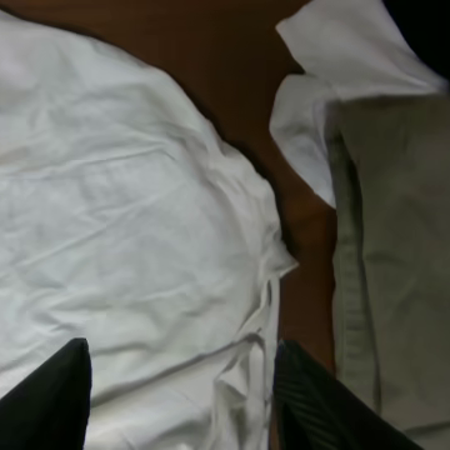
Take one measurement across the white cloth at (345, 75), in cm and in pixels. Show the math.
True span: about 12.6 cm
Edges: (278, 143), (395, 26)
Span in the image = sqrt((395 - 278)^2 + (143 - 26)^2) = 165 px
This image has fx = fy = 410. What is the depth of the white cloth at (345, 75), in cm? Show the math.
Distance from the camera = focal length * true span / span in the image = 410 * 12.6 / 165 = 31.3 cm
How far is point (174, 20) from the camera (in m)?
0.331
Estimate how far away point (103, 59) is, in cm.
33.1
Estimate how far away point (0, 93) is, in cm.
33.4
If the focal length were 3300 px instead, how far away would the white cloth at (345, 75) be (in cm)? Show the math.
Distance from the camera = focal length * true span / span in the image = 3300 * 12.6 / 165 = 252.0 cm
